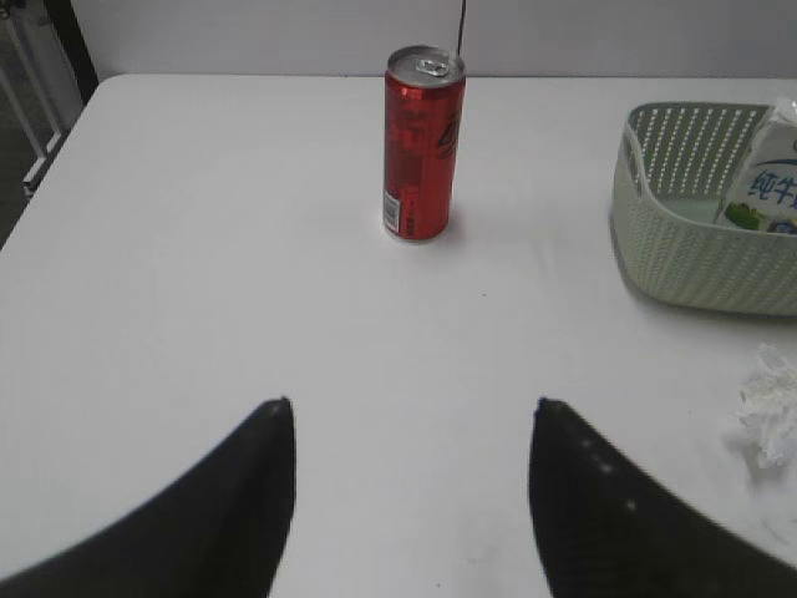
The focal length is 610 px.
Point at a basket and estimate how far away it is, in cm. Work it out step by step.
Location: (681, 150)
Edge pixels: (704, 104), (704, 308)
Size in pixels = 308 - 104 = 204 px
Actual size ≈ 16.1 cm
Depth = focal length * actual size / size in pixels = 610 * 16.1 / 204 = 48.1 cm
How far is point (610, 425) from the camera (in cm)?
39.7
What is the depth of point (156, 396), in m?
0.409
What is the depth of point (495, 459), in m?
0.380
